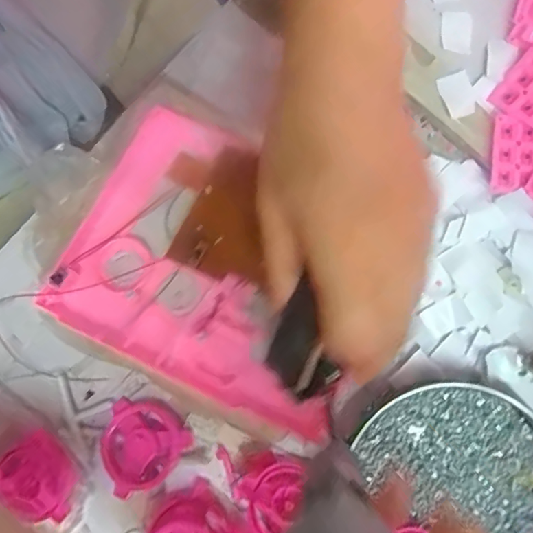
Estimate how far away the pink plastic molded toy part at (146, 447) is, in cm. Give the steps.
Opposite edges: (124, 397), (124, 498)
True size ≈ 6.4 cm
Apparent size = 498 - 397 = 101 px
Focal length ≈ 500 px
Distance = focal length × true size / apparent size = 500 × 6.4 / 101 = 31.7 cm
